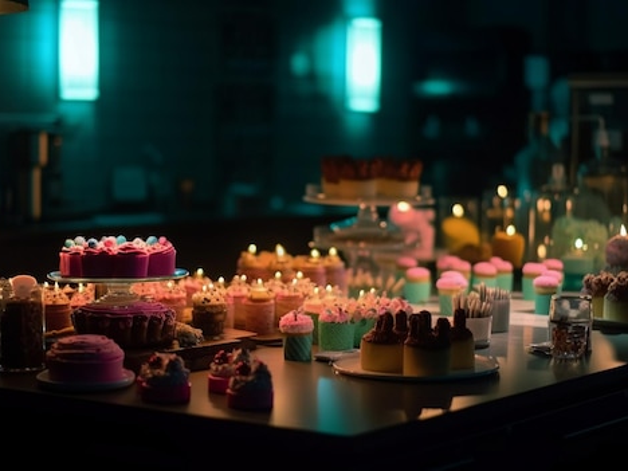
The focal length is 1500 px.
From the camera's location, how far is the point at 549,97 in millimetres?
10695

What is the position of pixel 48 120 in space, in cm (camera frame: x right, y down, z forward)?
(-151, -66, 853)

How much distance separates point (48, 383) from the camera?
3.72 meters

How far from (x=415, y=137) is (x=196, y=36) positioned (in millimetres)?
2393

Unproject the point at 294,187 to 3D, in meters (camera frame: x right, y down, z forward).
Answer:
(-0.14, -0.34, 10.53)

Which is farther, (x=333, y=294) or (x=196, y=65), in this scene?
(x=196, y=65)

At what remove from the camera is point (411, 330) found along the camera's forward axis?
12.9ft

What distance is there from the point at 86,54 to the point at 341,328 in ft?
15.2

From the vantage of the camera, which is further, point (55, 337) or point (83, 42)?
point (83, 42)

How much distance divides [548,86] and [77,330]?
7024mm

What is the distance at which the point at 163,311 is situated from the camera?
4.13 meters

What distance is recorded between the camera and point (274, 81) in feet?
33.2

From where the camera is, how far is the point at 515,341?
472cm

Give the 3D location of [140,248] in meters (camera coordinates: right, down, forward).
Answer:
(-0.49, 0.04, 4.23)

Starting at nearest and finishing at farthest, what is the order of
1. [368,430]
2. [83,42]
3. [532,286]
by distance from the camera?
[368,430] < [532,286] < [83,42]

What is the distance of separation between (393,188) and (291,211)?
4.37 metres

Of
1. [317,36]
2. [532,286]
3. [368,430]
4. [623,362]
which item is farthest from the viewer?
[317,36]

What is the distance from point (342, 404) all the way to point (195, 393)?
0.40 meters

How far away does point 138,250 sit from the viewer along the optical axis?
166 inches

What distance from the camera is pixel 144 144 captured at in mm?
9303

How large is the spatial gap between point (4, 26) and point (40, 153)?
29.3 inches

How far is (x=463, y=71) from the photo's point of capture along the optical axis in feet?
35.2

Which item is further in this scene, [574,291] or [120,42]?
[120,42]
